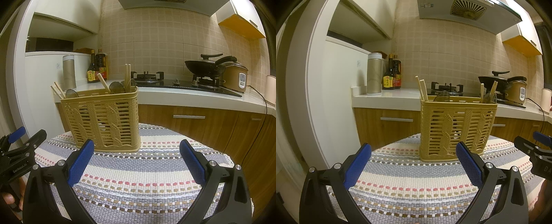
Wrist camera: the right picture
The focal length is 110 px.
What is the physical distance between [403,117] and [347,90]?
0.286m

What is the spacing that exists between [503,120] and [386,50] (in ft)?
3.509

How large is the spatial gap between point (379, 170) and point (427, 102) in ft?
0.587

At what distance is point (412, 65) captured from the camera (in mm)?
911

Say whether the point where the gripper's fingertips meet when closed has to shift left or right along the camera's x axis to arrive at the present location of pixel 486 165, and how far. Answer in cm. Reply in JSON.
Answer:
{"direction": "right", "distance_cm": 5.7}

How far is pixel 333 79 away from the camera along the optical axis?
0.985 feet

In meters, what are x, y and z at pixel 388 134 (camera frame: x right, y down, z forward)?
(-0.119, 0.090, 0.476)

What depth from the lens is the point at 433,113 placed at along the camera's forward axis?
7.72 inches

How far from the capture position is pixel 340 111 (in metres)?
0.363

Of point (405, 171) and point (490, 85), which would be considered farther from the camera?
point (490, 85)

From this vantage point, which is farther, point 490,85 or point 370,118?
point 490,85

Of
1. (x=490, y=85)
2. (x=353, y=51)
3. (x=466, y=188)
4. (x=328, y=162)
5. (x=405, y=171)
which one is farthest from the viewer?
(x=490, y=85)

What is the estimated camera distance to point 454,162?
0.227m

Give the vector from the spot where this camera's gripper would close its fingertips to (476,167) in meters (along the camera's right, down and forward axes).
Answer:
(0.049, 0.007, -0.065)

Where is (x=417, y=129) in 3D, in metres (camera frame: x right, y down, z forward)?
(0.013, 0.064, 0.451)

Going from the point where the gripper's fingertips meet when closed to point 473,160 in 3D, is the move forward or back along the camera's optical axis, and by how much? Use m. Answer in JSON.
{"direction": "back", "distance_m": 0.058}

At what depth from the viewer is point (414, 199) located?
14.0 cm

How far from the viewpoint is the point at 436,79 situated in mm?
931

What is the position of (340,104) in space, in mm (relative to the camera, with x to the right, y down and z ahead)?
(-305, -43, 364)

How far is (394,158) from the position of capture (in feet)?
0.804

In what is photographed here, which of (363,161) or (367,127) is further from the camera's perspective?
(367,127)

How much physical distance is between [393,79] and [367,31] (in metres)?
0.491

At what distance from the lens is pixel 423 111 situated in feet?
0.658

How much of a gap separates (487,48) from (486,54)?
0.267 feet

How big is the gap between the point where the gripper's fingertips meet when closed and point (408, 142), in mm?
193

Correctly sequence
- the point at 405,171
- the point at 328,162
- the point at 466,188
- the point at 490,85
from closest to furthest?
the point at 466,188 → the point at 405,171 → the point at 328,162 → the point at 490,85

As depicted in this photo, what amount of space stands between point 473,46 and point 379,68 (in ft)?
3.102
